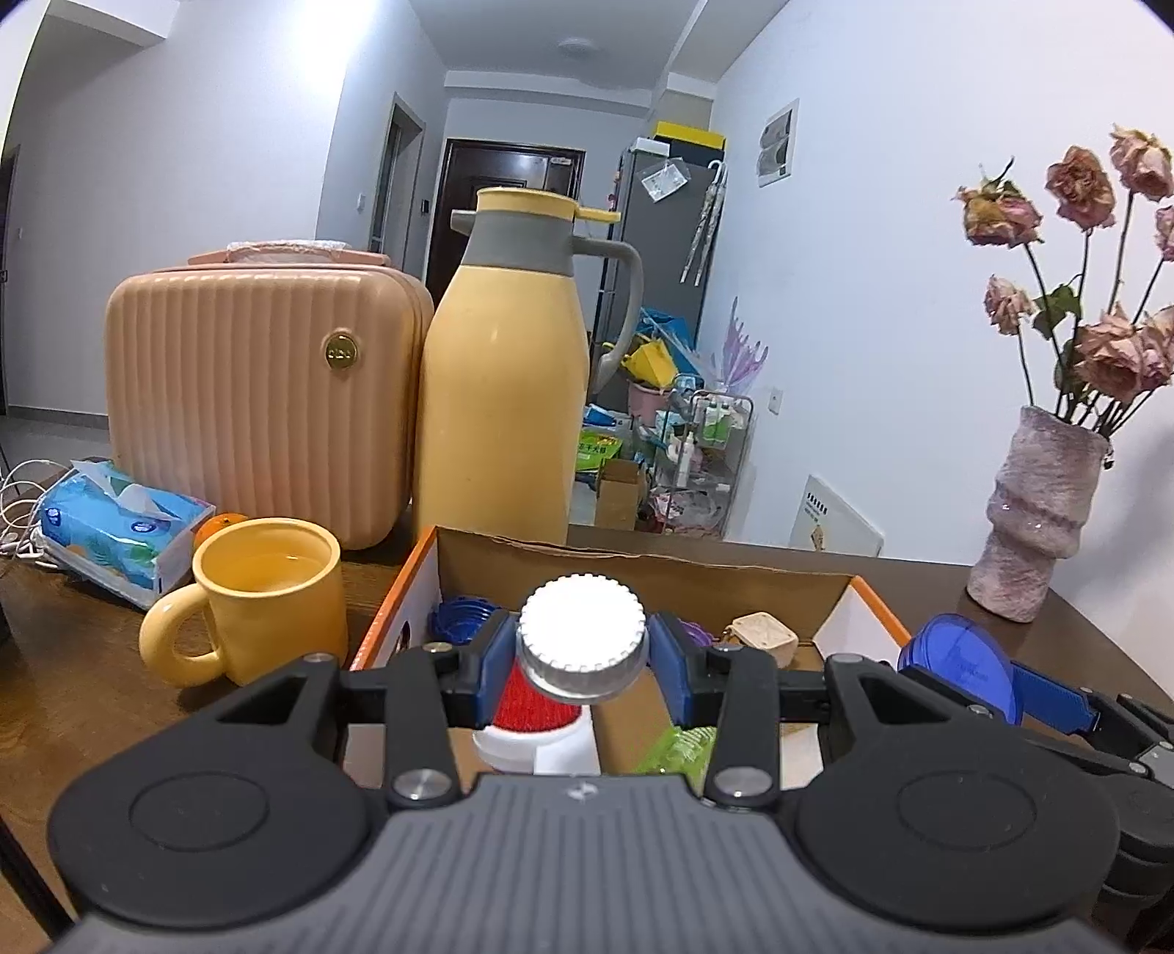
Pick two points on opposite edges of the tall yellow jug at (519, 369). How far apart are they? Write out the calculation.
True span: about 14.8 cm
Endpoints: (423, 350), (602, 387)
Span in the image = sqrt((602 - 423)^2 + (387 - 350)^2) = 183 px
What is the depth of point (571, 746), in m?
0.210
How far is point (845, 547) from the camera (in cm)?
125.2
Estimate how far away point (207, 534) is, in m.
0.345
